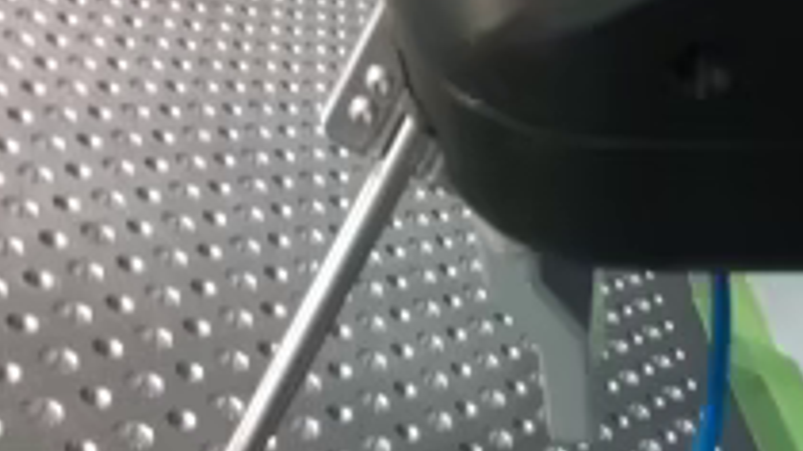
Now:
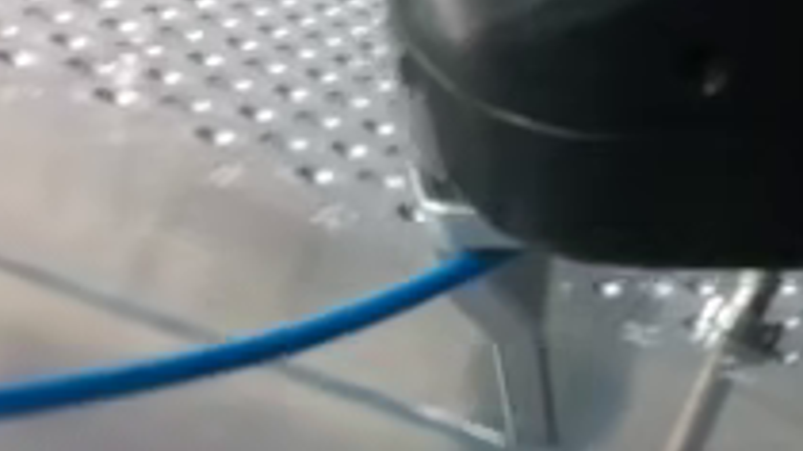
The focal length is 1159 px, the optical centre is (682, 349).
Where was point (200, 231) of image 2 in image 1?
out of view
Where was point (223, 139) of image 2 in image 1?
out of view
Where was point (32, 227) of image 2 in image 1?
out of view
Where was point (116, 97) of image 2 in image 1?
out of view
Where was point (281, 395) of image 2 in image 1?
out of view
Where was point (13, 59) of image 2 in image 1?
out of view
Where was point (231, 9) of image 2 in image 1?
out of view
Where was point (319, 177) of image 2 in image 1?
out of view
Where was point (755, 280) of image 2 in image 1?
out of view
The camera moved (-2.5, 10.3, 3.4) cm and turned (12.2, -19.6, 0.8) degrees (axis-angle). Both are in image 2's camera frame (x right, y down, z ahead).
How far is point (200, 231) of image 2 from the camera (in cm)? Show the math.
Match in image 1: out of view, so can't triangulate
Estimated depth ≈ 19.0 cm
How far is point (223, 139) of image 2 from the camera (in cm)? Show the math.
Match in image 1: out of view, so can't triangulate
Estimated depth ≈ 22.7 cm
